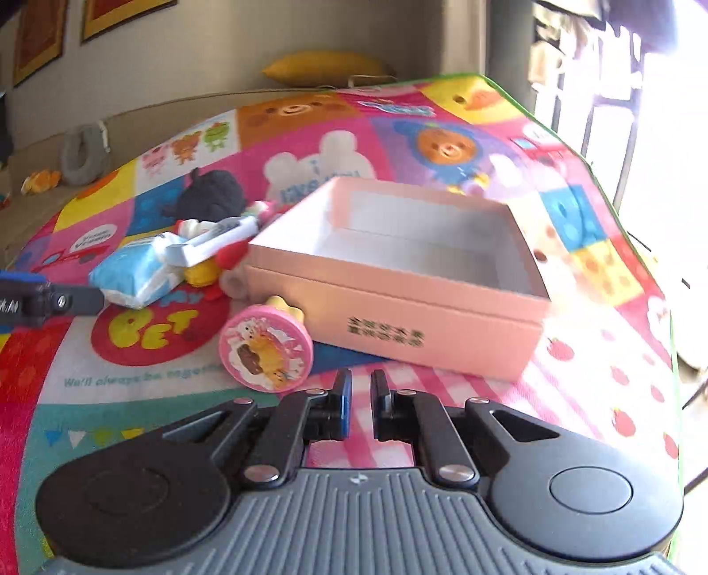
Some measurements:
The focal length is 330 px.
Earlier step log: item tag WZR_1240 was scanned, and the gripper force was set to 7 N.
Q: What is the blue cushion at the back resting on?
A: The cushion is yellow, on the sofa.
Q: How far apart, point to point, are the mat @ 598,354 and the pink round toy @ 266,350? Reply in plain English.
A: The estimated distance from the pink round toy @ 266,350 to the mat @ 598,354 is 0.275 m.
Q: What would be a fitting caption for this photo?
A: A robot gripper reaches toward an open box and a pile of toys on a colorful cartoon-print cloth.
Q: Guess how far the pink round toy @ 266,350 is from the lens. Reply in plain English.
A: The pink round toy @ 266,350 is at a depth of 0.175 m.
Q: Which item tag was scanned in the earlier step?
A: The item tag scanned was WZR_1240.
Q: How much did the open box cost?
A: Can't tell from the photo.
